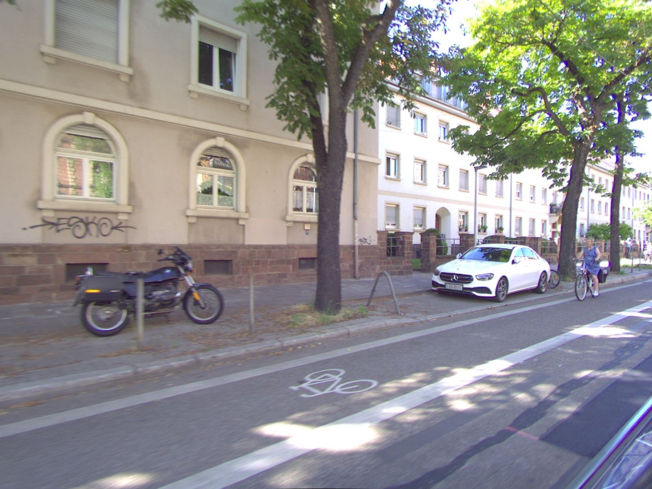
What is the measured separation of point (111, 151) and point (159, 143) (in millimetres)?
1054

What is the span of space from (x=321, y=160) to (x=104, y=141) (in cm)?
516

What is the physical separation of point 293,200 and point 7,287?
23.8 ft

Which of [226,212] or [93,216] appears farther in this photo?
[226,212]

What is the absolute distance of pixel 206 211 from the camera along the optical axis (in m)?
10.3

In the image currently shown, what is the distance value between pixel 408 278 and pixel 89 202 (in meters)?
10.0

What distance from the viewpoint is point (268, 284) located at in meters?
11.5

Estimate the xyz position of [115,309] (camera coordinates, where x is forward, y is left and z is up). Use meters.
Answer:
(5.87, 3.06, -0.91)

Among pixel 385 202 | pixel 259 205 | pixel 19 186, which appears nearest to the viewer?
pixel 19 186

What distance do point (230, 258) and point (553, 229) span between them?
127 ft

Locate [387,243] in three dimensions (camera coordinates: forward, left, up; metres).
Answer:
(15.59, -2.38, 0.05)

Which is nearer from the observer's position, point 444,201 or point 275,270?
point 275,270

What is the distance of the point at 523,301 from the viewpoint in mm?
10781

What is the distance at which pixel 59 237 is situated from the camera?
8311 mm

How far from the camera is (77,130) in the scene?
8.54 m

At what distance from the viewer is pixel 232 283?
10.8 meters

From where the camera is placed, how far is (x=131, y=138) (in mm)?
9140

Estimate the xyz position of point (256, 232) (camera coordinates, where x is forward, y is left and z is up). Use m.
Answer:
(11.35, 1.95, 0.33)

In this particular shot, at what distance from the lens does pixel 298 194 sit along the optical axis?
12522 mm

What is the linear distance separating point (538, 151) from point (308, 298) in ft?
40.0

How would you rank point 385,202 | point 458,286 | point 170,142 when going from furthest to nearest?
point 385,202
point 458,286
point 170,142

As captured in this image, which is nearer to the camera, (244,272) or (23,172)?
(23,172)

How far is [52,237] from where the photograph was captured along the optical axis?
824cm
